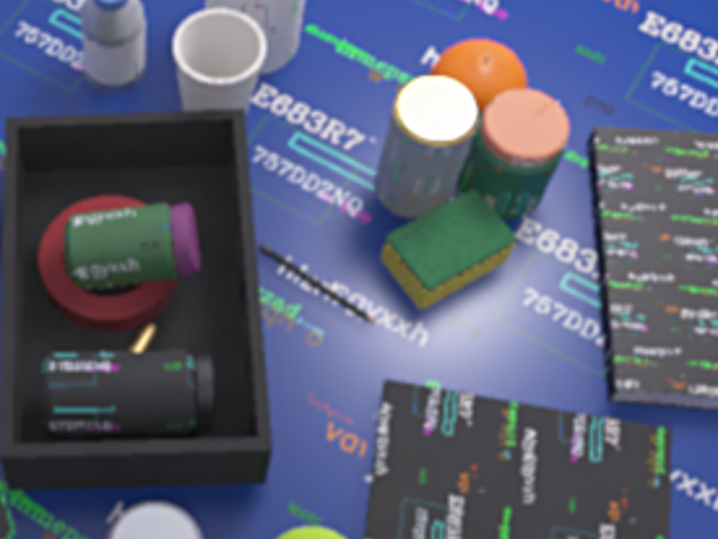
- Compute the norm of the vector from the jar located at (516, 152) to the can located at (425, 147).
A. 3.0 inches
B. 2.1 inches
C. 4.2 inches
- A
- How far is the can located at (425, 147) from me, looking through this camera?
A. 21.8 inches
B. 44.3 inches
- B
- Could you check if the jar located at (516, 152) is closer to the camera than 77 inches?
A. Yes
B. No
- A
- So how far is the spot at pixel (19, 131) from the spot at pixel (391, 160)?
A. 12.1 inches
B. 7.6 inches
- A
